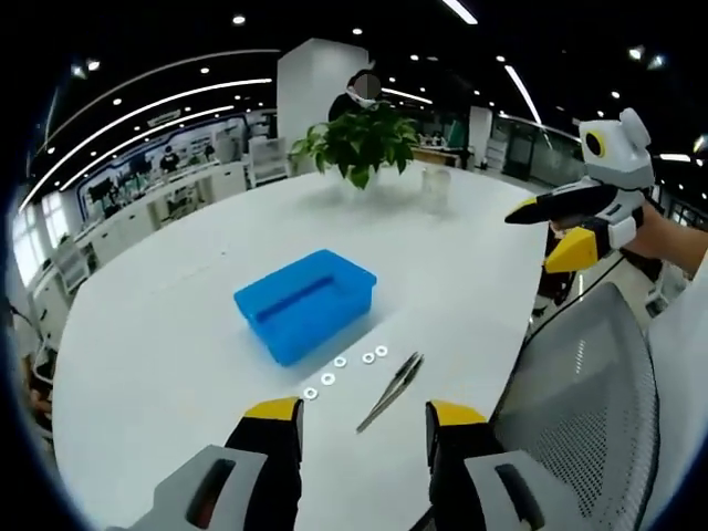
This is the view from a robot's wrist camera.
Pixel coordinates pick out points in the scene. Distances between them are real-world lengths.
Straight-line distance, point [336, 144] to point [367, 364]: 60 cm.
Straight-line distance, point [249, 347] to point [320, 438]: 16 cm.
Straight-line distance, point [375, 396] to point [281, 284]: 21 cm.
